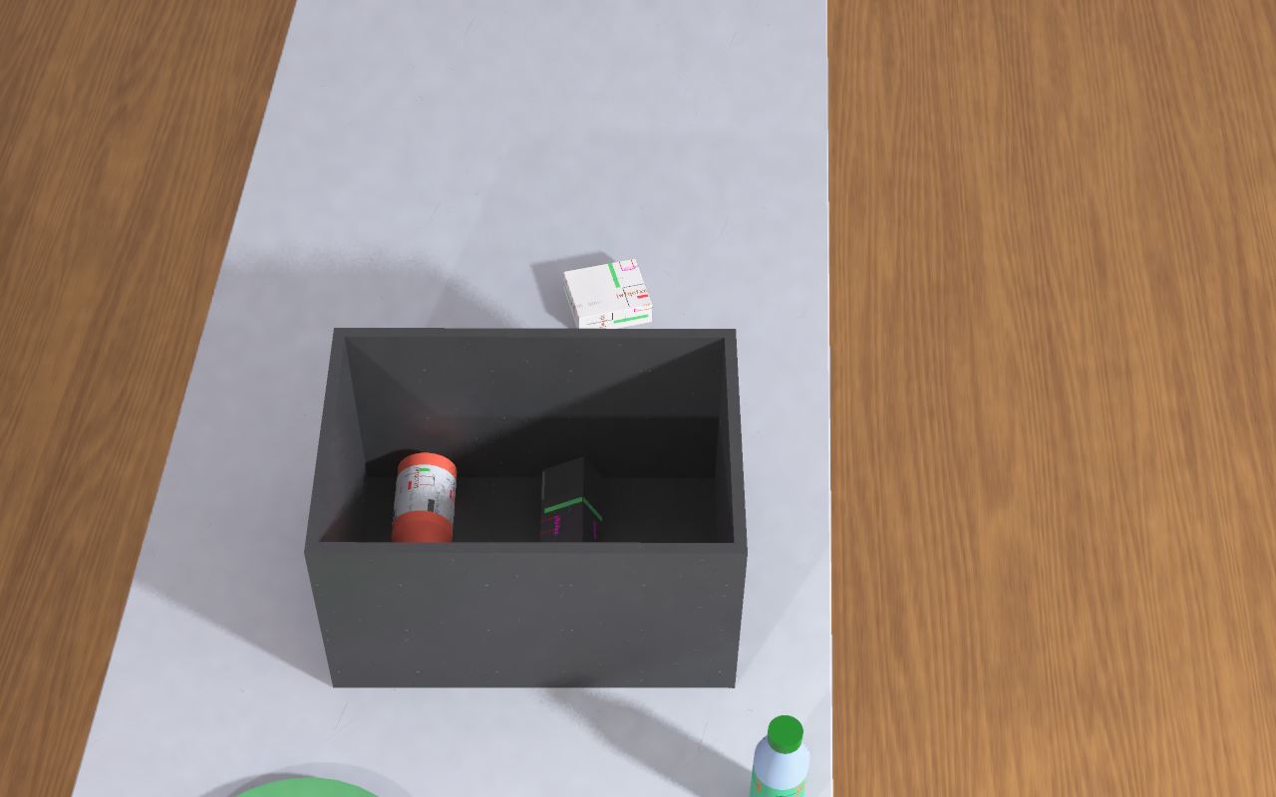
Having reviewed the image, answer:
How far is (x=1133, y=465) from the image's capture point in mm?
2973

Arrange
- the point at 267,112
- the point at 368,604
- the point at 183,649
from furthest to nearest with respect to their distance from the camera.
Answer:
the point at 267,112 → the point at 183,649 → the point at 368,604

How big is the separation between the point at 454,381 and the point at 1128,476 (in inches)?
58.79

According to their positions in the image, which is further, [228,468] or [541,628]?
[228,468]

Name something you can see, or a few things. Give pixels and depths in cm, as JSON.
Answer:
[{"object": "bottle", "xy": [781, 760], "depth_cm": 159.2}]

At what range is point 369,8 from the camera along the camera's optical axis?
2.429 m

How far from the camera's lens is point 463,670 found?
1753 millimetres

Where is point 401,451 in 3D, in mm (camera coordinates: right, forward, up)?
(-240, 1901, -54)

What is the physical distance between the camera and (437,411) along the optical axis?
185.3 cm

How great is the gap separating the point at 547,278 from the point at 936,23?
180.4cm

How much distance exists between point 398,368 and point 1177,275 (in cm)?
186.1

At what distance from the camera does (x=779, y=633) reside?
5.969 feet

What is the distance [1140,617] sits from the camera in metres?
2.789

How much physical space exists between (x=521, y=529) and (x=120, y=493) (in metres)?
1.234

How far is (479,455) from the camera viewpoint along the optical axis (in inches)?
75.05

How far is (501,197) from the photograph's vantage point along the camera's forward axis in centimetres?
220.5

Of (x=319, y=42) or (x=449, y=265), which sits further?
(x=319, y=42)

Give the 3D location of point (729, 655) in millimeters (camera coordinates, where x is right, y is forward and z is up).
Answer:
(84, 1734, -237)
